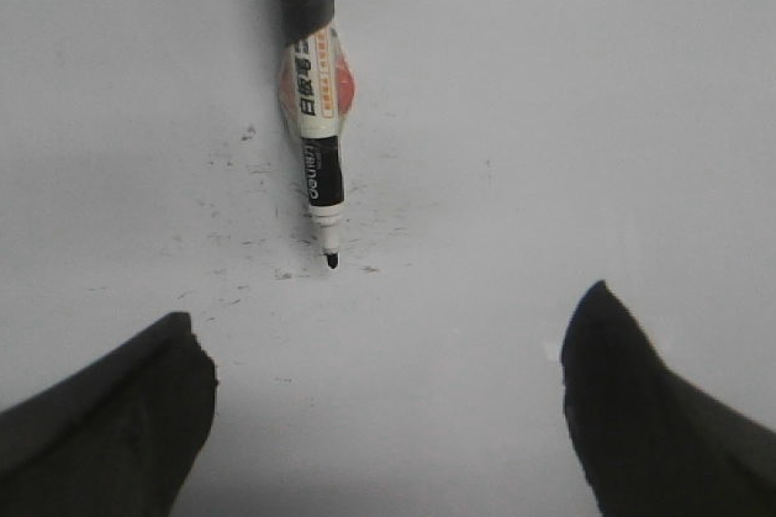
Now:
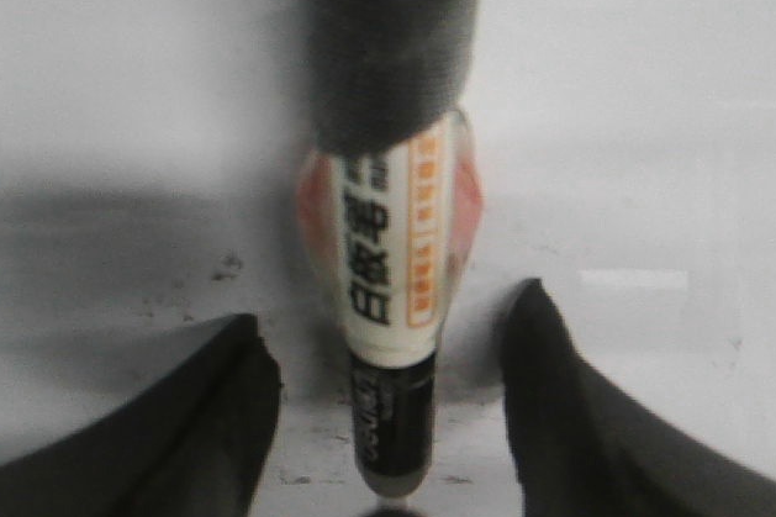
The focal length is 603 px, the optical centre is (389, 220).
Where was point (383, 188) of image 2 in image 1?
[307, 52]
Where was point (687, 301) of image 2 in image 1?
[456, 138]
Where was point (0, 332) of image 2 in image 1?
[138, 178]
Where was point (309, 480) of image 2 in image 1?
[290, 276]
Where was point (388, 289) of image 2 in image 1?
[313, 97]
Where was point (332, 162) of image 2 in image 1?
[290, 49]
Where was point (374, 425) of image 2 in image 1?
[314, 174]
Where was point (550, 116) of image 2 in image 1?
[376, 48]
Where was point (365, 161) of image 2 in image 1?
[300, 42]
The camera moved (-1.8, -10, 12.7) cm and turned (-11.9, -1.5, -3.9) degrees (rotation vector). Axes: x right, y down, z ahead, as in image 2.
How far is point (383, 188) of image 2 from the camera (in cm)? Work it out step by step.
In image 1: (307, 52)
Lens distortion: small
With the camera's turn undone = (307, 52) rotated by (11.9, 1.5, 3.9) degrees = (334, -98)
Shift in y = -98 - 188 = -286 px
Pixels from centre = -98 - 220 = -318 px
Depth = (focal length * move down - pixels from centre * move ahead) / shift = (603 * (-10) - (-318) * 12.7) / (-286) = (-6030 - (-4038.6)) / (-286) = -1991.4 / (-286) = 7.0 cm
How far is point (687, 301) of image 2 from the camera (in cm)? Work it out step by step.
In image 1: (456, 138)
Lens distortion: small
With the camera's turn undone = (456, 138) rotated by (11.9, 1.5, 3.9) degrees = (486, 10)
Shift in y = 10 - 301 = -291 px
Pixels from centre = 10 - 220 = -210 px
Depth = (focal length * move down - pixels from centre * move ahead) / shift = (603 * (-10) - (-210) * 12.7) / (-291) = (-6030 - (-2667)) / (-291) = -3363 / (-291) = 11.6 cm
